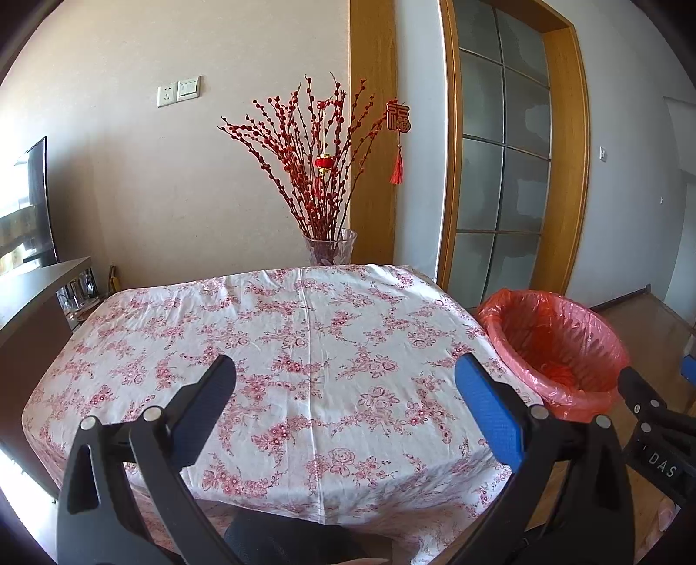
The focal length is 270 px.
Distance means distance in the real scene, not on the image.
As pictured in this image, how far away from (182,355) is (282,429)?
0.581 feet

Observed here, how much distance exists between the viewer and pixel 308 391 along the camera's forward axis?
25.8cm

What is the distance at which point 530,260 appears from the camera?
1.48 m

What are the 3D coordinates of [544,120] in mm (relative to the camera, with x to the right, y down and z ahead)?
(1233, -1016, 1069)

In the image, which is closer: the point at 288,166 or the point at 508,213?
the point at 288,166

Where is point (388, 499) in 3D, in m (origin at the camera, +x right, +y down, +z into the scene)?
(0.038, 0.195, 0.182)

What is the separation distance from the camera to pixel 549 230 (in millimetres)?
1317

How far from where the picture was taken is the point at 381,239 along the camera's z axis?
0.94 metres

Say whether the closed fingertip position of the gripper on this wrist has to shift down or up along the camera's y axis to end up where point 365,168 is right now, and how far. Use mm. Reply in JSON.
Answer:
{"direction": "up", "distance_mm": 414}

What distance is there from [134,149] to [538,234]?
218.1 centimetres

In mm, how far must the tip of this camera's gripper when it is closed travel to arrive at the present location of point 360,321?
252

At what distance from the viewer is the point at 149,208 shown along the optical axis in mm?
759

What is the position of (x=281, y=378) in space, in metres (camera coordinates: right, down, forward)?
(-0.071, 0.104, 0.276)

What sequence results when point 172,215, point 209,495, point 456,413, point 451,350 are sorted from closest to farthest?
point 209,495
point 456,413
point 451,350
point 172,215

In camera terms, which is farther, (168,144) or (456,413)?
(168,144)

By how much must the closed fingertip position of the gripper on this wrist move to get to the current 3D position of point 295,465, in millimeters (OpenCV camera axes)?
(-41, 115, 51)

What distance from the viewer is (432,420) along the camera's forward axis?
0.22 metres

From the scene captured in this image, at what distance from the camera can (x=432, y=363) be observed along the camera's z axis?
300mm

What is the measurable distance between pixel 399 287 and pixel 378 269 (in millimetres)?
62

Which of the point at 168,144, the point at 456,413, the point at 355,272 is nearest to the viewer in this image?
the point at 456,413

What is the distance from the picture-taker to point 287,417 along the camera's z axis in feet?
0.75

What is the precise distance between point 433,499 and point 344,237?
0.62m

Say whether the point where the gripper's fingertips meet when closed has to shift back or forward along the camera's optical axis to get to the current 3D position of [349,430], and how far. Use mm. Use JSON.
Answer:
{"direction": "forward", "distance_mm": 86}

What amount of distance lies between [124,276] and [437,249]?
4.295 ft

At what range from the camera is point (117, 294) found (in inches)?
16.78

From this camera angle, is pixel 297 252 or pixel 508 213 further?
pixel 508 213

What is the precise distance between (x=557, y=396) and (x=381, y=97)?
91.0 centimetres
